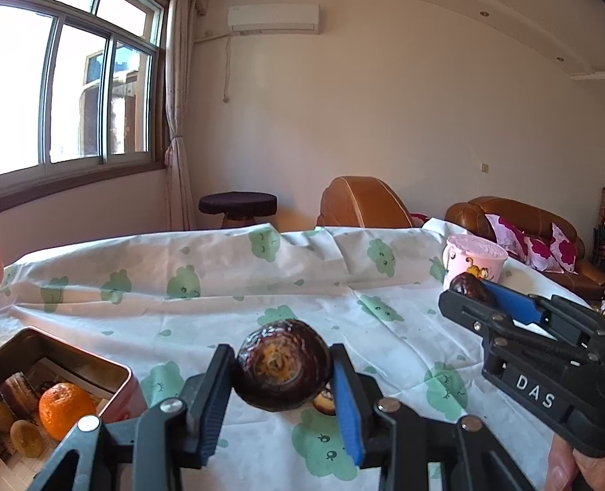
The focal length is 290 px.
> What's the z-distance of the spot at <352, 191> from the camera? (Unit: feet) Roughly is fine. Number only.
5
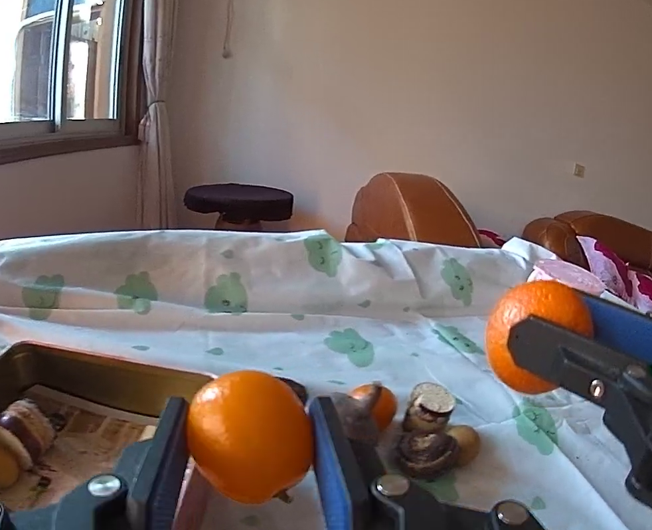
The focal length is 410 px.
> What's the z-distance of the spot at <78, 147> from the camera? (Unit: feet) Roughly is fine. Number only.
5
